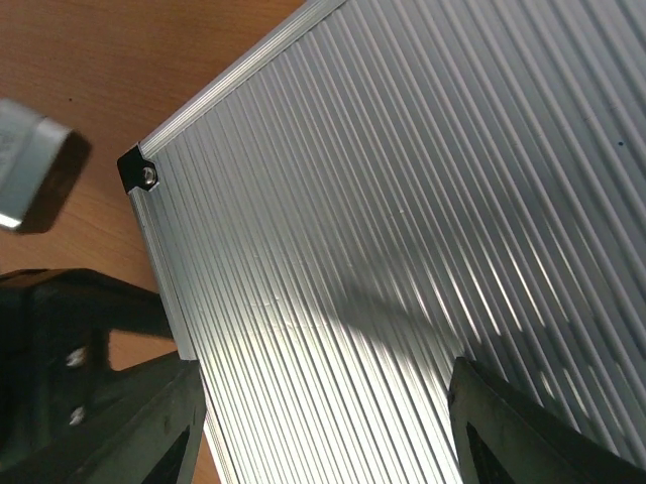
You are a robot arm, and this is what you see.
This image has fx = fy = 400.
camera-to-pixel column 57, row 388 distance	13.6 centimeters
point-to-point distance pixel column 348, row 443–pixel column 298, row 349	3.0 centimeters
estimated depth of pixel column 230, row 294	13.0 centimeters
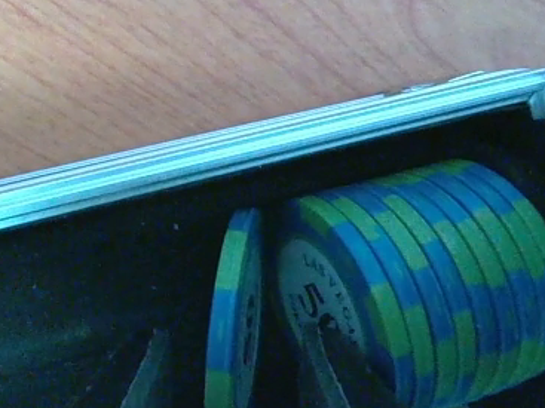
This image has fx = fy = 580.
camera-to-pixel column 202, row 160 distance	8.2 centimeters
point-to-point distance pixel column 404, row 37–pixel column 162, row 341	8.1 centimeters
estimated depth of pixel column 462, row 229	8.9 centimeters
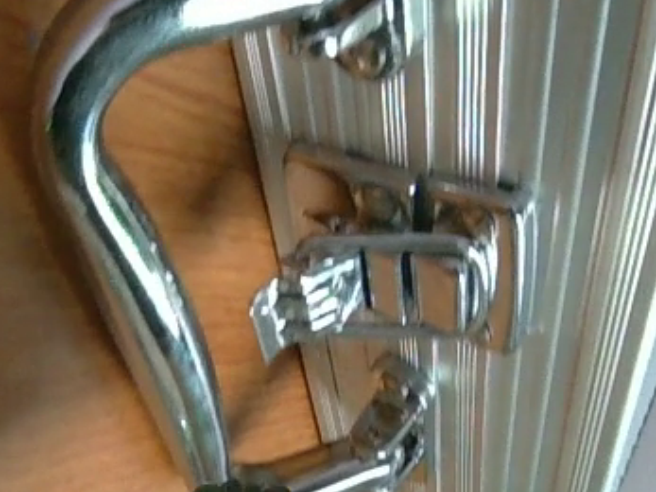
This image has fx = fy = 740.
camera-to-pixel column 97, row 364 distance	10.0 centimeters
point-to-point distance pixel column 585, row 296–pixel column 594, row 404	2.2 centimeters
estimated depth of pixel column 498, row 262	10.3 centimeters
